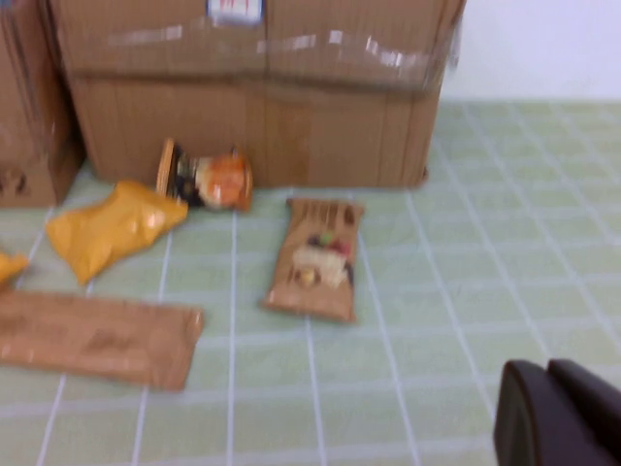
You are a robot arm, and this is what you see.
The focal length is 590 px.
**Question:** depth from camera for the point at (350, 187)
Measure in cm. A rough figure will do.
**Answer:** Roughly 50 centimeters

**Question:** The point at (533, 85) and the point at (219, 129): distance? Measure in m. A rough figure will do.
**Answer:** Roughly 0.38 meters

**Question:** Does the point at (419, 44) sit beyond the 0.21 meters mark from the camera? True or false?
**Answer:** True

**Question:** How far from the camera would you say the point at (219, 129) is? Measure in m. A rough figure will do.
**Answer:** Roughly 0.46 meters

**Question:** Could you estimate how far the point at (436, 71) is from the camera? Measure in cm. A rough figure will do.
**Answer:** Roughly 43 centimeters

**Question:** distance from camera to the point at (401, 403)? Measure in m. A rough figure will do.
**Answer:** Roughly 0.34 meters

